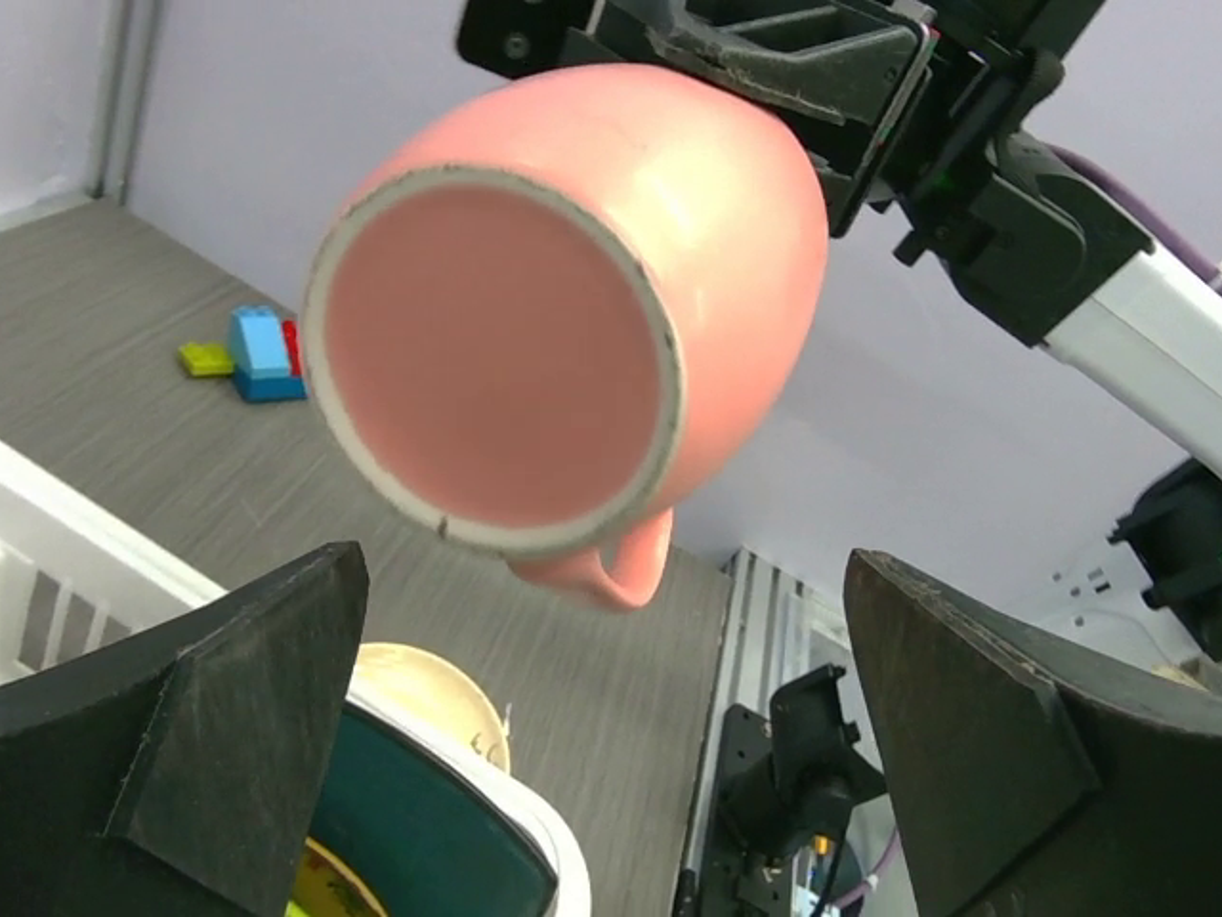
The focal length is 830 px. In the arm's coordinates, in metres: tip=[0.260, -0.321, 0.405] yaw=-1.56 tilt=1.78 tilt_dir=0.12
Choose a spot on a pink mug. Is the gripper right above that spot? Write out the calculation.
Pink mug: pixel (568, 268)
Spot straight below the gripper: (599, 561)
Error right in the image ~ -0.029 m
Error up in the image ~ -0.007 m, ignoring height (the point only appears above the landing spot because of the viewpoint)
Image right, in the arm's axes = (cos(yaw), sin(yaw)) = (cos(-1.56), sin(-1.56)) = (0.011, -1.000)
Image up, in the arm's axes = (-sin(yaw), cos(yaw)) = (1.000, 0.011)
Move = error right * image right + error up * image up = -0.029 * (0.011, -1.000) + (-0.007) * (1.000, 0.011) = (-0.007, 0.029) m
Goal = tip + move = (0.260, -0.321) + (-0.007, 0.029) = (0.253, -0.292) m
Distance to move = sqrt((-0.007)**2 + 0.029**2) = 0.030 m
Lined up (within 0.02 m)? 0.030 >= 0.02, so no
